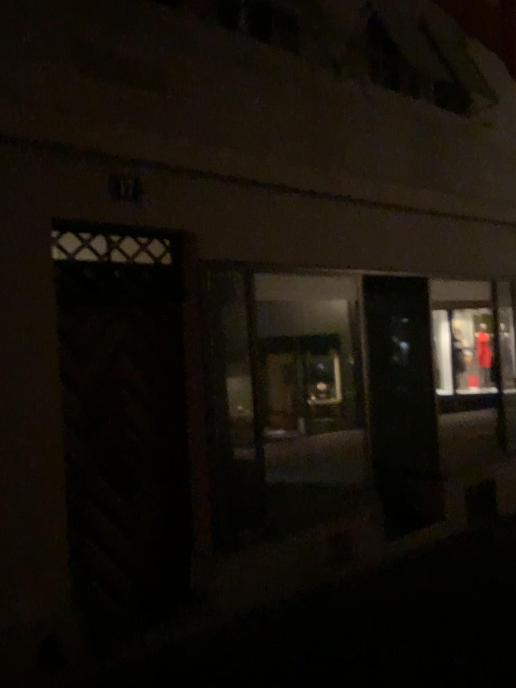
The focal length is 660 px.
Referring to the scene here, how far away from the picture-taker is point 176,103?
161 inches

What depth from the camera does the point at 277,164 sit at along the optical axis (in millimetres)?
4710

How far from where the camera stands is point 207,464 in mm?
4244

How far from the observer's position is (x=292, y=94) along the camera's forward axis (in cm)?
494

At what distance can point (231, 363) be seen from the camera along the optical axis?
4.39m

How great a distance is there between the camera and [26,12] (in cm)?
342

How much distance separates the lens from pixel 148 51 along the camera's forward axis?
3974 mm

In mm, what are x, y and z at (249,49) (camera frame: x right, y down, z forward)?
(-57, -2080, 4603)

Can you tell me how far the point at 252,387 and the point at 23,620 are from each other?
1.98 meters

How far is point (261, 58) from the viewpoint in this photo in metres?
4.70

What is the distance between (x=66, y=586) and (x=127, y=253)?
78.0 inches

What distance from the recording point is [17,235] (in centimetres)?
337

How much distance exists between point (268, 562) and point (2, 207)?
2.85 meters

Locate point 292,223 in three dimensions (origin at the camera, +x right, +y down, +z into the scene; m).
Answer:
(0.25, -0.89, 4.83)

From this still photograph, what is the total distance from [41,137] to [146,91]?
82cm

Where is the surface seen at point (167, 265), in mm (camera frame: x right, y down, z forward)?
(-598, -515, 4329)

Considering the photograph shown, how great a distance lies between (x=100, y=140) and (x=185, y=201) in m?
0.72
